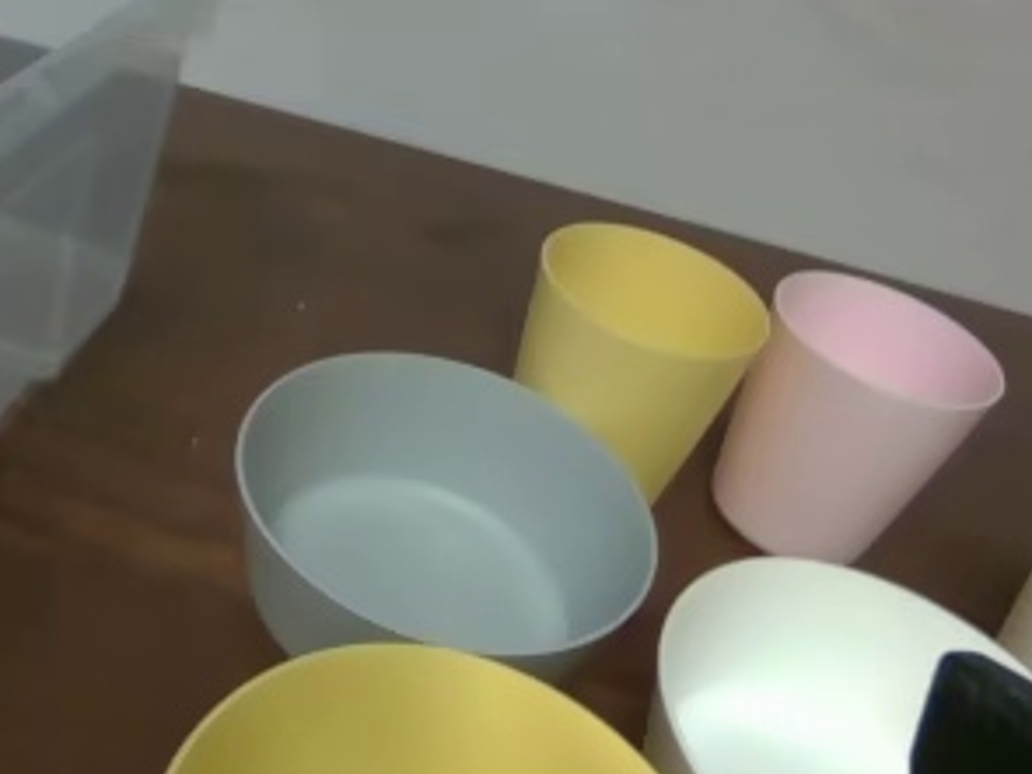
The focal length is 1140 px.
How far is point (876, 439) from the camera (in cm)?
35.0
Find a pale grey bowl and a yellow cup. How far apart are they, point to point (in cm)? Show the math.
Pale grey bowl: at (449, 534), depth ≈ 36.2 cm
Yellow cup: at (603, 358), depth ≈ 34.1 cm
Gap in the image plane ≈ 7.2 cm
Depth gap = 36.2 - 34.1 = 2.1 cm
Straight-line distance = sqrt(gap in the image plane^2 + depth gap^2) = sqrt(7.2^2 + 2.1^2) = 7.5 cm
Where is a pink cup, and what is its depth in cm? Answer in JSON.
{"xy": [869, 394], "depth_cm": 34.2}
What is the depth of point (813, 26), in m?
0.558
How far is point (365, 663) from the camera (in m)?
0.255
